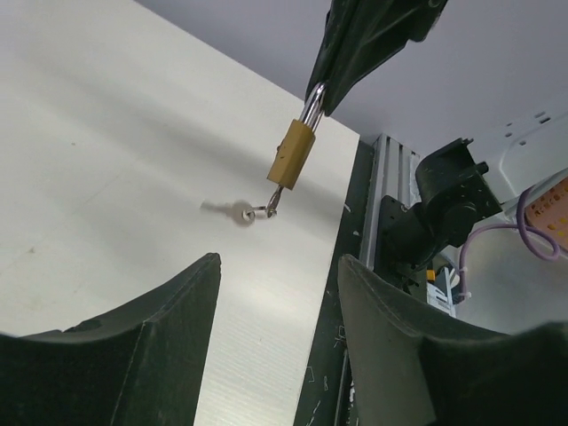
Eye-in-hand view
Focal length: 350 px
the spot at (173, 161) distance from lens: 38.6cm
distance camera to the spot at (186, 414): 10.2cm
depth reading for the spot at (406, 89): 62.5cm
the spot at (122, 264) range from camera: 28.4cm
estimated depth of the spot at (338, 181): 50.8cm
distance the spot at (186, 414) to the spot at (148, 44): 56.3cm
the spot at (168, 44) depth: 55.0cm
